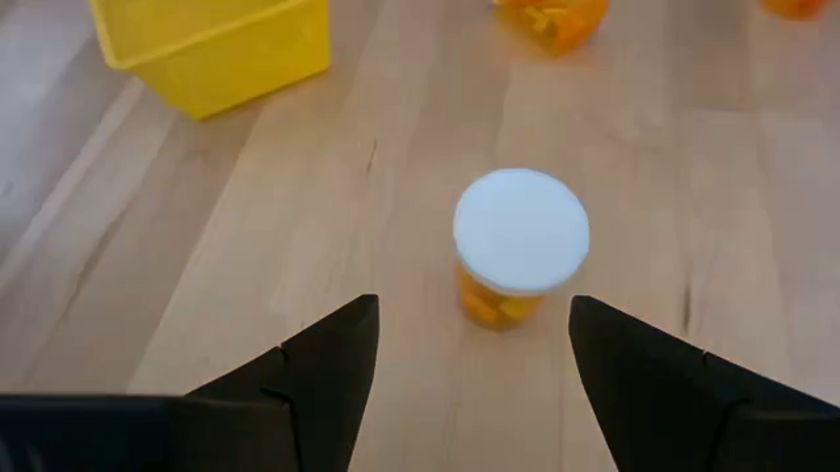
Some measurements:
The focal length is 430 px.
The white cap at (520, 215) is approximately 5 centimetres in width.
